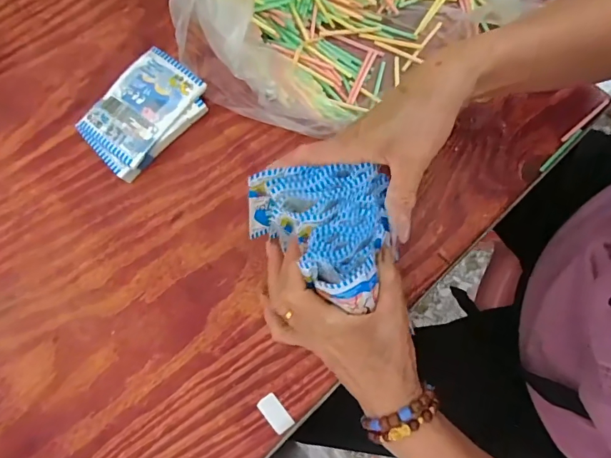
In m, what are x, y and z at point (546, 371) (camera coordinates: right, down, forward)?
(0.215, 0.127, 0.381)

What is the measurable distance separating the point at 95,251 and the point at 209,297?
0.380ft

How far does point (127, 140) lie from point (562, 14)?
1.183 feet

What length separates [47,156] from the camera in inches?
16.16

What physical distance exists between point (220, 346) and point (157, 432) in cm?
8.8

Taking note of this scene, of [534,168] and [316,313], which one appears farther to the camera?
[534,168]

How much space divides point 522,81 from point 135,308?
1.217 feet

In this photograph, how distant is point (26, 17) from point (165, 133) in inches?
8.31

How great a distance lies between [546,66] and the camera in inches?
12.51

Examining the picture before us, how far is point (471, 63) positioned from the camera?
0.302 m

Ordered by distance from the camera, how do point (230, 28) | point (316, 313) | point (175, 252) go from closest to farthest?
point (316, 313)
point (230, 28)
point (175, 252)

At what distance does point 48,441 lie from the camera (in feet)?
1.198

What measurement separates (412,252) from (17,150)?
0.389 meters

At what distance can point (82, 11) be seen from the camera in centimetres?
44.0

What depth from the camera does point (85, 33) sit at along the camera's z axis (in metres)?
0.435

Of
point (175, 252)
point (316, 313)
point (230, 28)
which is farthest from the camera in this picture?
point (175, 252)

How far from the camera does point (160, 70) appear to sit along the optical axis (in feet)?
1.303

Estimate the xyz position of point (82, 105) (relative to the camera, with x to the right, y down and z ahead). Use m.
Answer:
(-0.222, -0.123, 0.424)

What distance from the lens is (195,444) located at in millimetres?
362

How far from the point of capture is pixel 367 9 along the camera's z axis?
42.9 centimetres

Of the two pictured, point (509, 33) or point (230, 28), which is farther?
point (230, 28)

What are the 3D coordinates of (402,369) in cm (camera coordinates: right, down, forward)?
(7.1, 10.2, 30.9)

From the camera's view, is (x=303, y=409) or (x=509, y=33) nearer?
(x=509, y=33)
